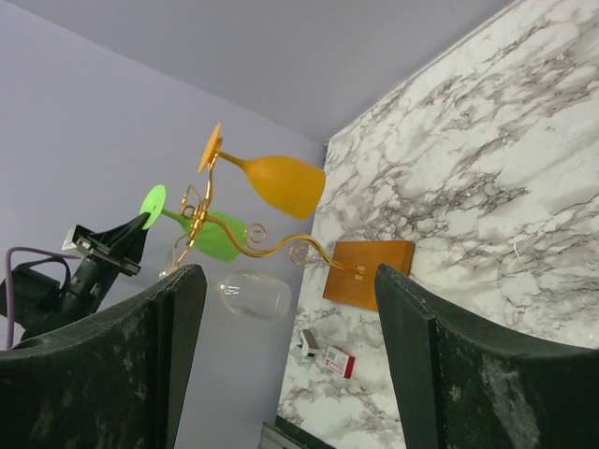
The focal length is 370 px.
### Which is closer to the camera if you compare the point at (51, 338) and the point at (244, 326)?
The point at (51, 338) is the nearer one.

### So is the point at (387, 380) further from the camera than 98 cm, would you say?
no

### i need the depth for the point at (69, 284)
55 cm.

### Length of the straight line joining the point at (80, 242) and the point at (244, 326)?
They're about 40 cm apart.

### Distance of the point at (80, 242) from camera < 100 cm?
yes

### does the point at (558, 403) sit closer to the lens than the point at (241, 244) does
yes

